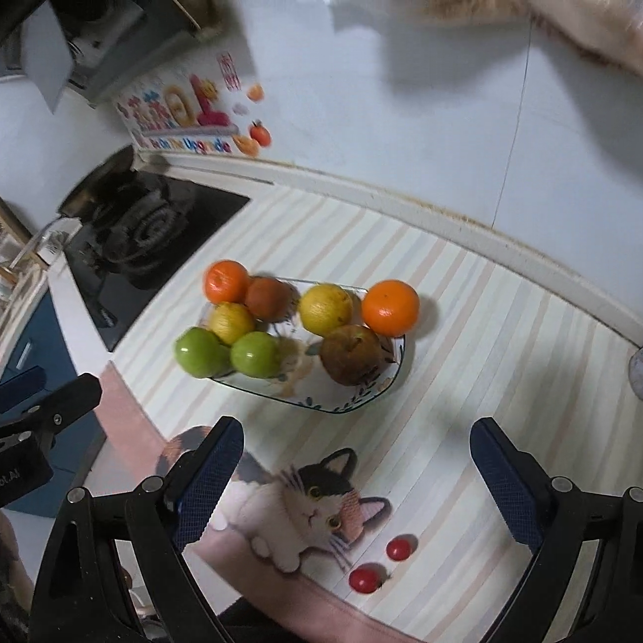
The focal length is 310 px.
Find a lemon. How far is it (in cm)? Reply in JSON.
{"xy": [326, 306], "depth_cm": 32.8}
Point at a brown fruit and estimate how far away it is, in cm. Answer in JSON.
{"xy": [350, 353], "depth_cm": 30.1}
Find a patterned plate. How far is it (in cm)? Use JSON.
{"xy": [303, 383], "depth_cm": 34.8}
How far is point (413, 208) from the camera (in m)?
0.425
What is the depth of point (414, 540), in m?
0.263
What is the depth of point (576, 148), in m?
0.207
